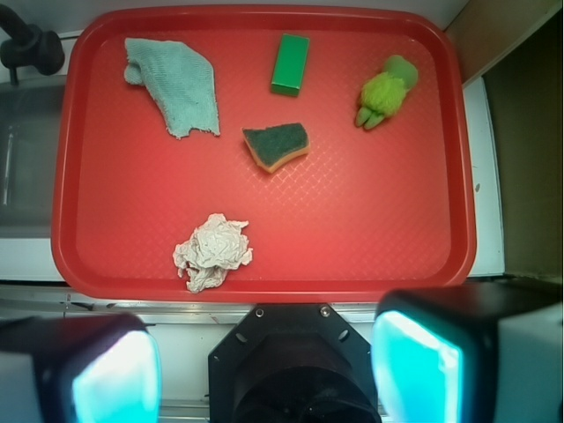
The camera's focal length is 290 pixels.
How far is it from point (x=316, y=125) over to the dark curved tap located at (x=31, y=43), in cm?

About 28.3 centimetres.

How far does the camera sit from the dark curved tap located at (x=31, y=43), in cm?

24.5 centimetres.

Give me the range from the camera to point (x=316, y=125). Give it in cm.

Roughly 28.2 centimetres from the viewpoint.

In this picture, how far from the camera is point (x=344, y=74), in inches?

It's 11.4 inches away.

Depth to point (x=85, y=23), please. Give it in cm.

28.1 centimetres or so.

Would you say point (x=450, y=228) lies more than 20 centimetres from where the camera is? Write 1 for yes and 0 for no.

1

